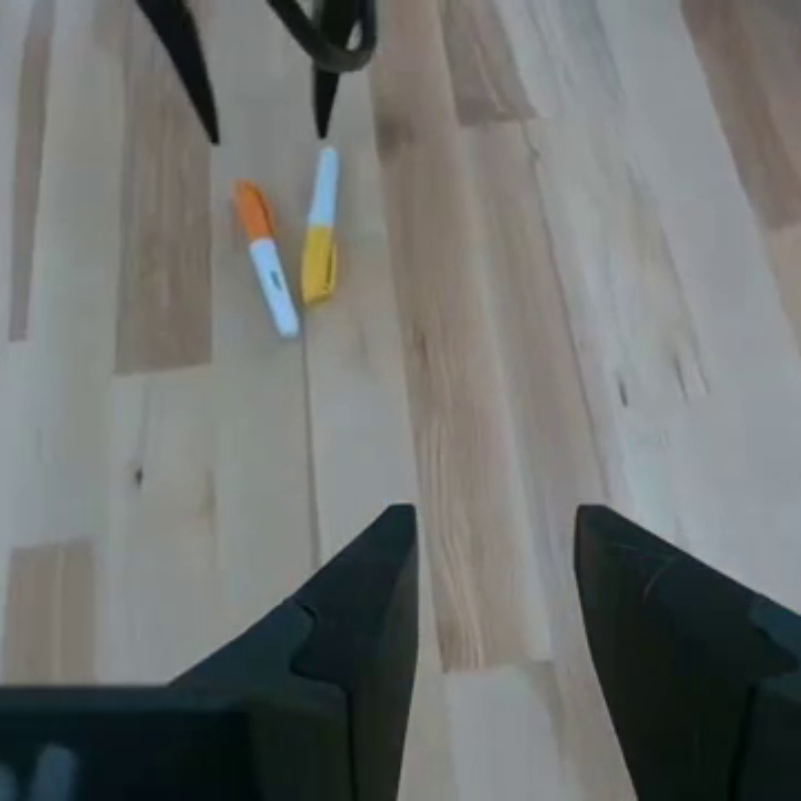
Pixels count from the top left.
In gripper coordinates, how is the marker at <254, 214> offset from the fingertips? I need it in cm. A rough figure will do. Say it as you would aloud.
left nine centimetres, up two centimetres and forward twenty-six centimetres

